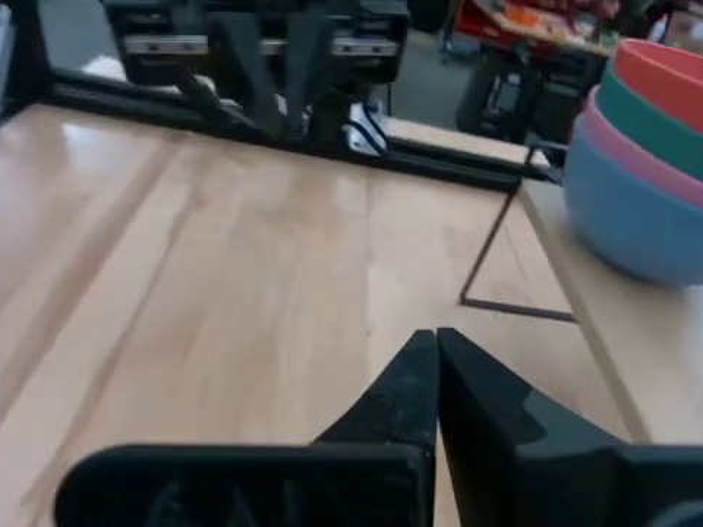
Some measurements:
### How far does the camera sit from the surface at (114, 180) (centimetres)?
50.3

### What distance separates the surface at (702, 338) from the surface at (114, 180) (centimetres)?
52.1

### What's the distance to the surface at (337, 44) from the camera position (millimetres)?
314

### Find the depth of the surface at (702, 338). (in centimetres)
25.6

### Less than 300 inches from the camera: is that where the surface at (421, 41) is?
yes

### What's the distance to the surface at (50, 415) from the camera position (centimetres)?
30.7

